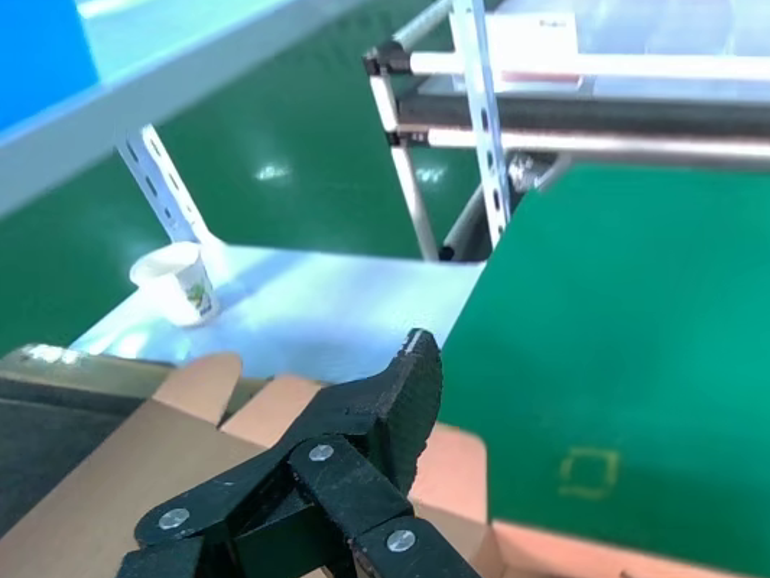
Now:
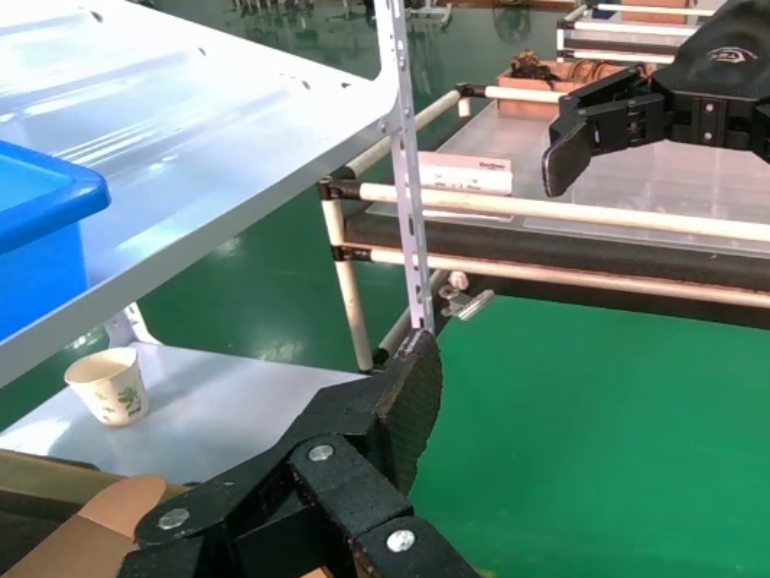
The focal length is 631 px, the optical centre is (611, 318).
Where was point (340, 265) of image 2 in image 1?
[396, 151]
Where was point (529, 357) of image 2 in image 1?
[623, 223]
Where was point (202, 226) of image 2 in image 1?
[241, 27]
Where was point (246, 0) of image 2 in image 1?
out of view
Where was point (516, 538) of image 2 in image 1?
[639, 415]
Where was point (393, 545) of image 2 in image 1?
on the gripper
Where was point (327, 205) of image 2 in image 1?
[376, 83]
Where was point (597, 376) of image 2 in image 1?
[704, 238]
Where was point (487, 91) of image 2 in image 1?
out of view
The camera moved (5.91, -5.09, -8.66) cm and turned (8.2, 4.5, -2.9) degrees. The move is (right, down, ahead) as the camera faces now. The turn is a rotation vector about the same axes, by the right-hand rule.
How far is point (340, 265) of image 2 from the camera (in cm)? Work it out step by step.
Same point in image 1: (396, 151)
Lens distortion: small
Without the rotation = (396, 151) rotated by (-8.2, -4.5, 2.9) degrees = (353, 229)
Disparity in y = 229 - 265 = -36 px
Pixels from centre = 229 - 318 = -89 px
Depth = (focal length · move down - pixels from centre · move ahead) / disparity = (631 · (-5.09) - (-89) · (-8.66)) / (-36) = (-3211.79 - 770.74) / (-36) = -3982.53 / (-36) = 110.6 cm
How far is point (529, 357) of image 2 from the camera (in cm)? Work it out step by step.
Same point in image 1: (623, 223)
Lens distortion: small
Without the rotation = (623, 223) rotated by (-8.2, -4.5, 2.9) degrees = (576, 313)
Disparity in x = 576 - 529 = 47 px
Pixels from centre = 576 - 611 = -35 px
Depth = (focal length · move right - pixels from centre · move ahead) / disparity = (631 · 5.91 - (-35) · (-8.66)) / 47 = (3729.21 - 303.1) / 47 = 3426.11 / 47 = 72.9 cm
